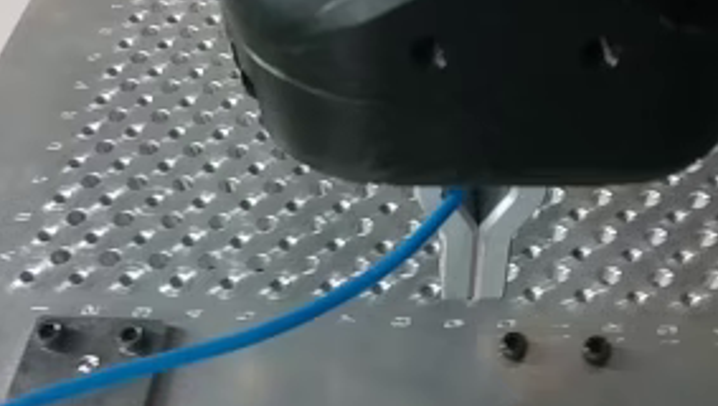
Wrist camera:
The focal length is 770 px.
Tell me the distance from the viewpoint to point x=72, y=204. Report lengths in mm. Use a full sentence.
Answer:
Point x=72, y=204 lies at roughly 340 millimeters from the camera.
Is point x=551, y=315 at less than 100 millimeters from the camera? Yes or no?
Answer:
No.
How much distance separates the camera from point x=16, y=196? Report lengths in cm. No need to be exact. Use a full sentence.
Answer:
The range from the camera to point x=16, y=196 is 35 centimeters.
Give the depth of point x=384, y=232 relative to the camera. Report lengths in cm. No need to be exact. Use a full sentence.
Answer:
Relative to the camera, point x=384, y=232 sits at a depth of 32 centimeters.
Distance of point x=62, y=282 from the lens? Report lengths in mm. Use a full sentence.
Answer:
In this image, the depth of point x=62, y=282 is roughly 316 millimeters.
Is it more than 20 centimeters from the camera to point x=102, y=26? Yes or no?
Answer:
Yes.
